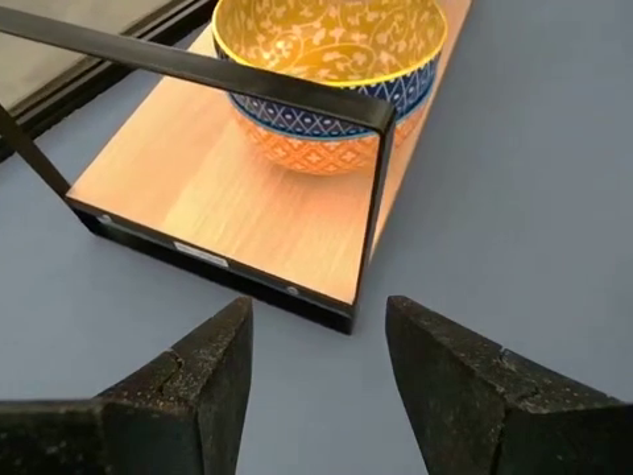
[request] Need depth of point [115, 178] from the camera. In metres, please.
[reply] About 0.269 m
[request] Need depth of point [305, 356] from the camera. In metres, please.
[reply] About 0.258 m
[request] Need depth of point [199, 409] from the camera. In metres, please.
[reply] About 0.059 m
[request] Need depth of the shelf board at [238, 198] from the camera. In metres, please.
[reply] About 0.263 m
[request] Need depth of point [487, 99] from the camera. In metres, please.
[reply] About 0.379 m
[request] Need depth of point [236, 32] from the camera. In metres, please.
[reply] About 0.233 m
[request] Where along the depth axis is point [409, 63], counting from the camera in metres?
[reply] About 0.244 m
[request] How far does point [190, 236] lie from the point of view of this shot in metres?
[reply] About 0.248 m
